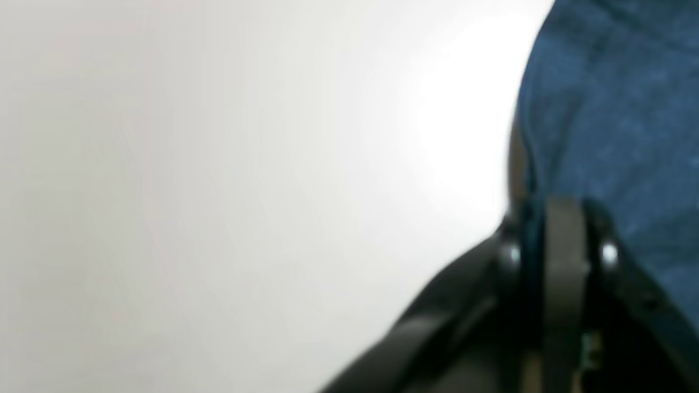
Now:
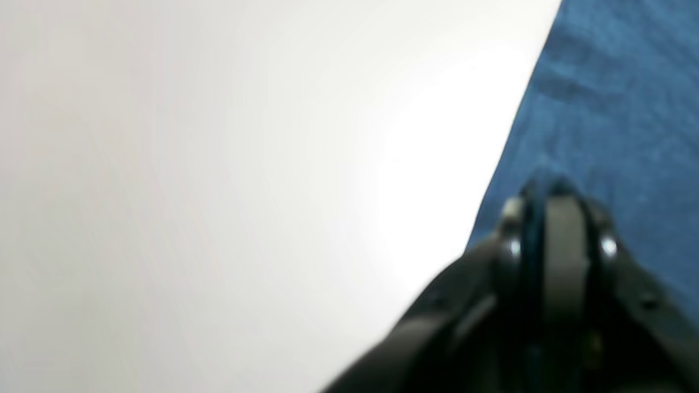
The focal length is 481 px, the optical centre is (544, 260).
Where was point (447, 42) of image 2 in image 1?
out of view
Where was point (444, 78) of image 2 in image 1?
out of view
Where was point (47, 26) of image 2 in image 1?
out of view
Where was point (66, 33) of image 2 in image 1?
out of view
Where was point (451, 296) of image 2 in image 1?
on the gripper
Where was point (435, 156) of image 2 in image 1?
out of view
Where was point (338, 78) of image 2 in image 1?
out of view
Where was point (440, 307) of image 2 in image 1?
on the gripper
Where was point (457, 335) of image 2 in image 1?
on the gripper
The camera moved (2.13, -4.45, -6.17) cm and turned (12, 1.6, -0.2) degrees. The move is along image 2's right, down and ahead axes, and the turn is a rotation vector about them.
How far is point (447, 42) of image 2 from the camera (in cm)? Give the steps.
Same point in image 1: out of view, so can't triangulate
Depth: about 23.7 cm
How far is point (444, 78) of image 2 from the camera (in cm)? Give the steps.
Same point in image 1: out of view, so can't triangulate
Depth: about 22.9 cm
